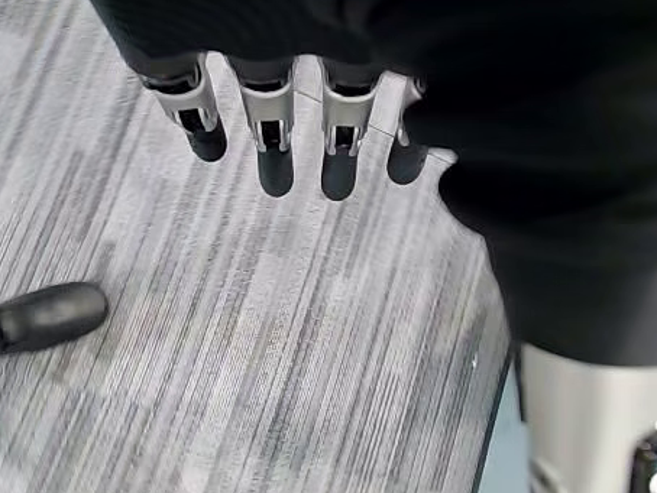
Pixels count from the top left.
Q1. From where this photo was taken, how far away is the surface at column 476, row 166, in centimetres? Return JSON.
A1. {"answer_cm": 6.5}

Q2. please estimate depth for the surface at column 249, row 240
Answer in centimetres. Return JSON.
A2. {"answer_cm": 56.5}

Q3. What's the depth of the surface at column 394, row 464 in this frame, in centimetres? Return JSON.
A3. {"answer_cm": 57.9}

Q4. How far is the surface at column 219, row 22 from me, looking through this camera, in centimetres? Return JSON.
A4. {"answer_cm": 7.6}

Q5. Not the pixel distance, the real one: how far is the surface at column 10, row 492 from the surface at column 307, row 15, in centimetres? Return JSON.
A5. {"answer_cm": 60.2}

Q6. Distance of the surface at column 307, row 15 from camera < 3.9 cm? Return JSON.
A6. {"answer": false}

